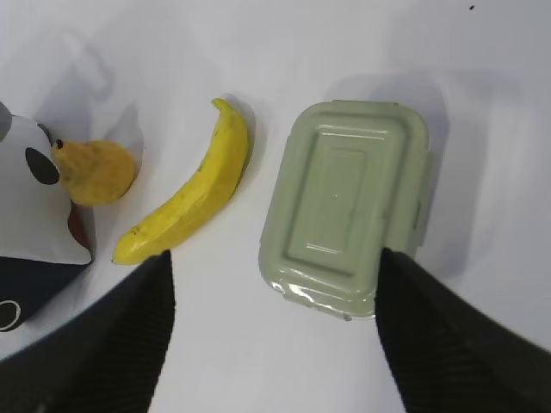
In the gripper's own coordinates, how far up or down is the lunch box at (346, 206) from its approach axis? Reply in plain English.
It's 5.2 cm down in the gripper's frame.
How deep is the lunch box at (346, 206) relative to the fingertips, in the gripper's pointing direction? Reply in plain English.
14.8 cm ahead.
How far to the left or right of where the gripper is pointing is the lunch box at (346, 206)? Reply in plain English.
Best guess: 5.1 cm to the right.
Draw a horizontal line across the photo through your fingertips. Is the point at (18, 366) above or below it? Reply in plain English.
The point at (18, 366) appears below the fingertips in the photo.
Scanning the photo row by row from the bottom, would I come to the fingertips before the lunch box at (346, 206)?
Yes.
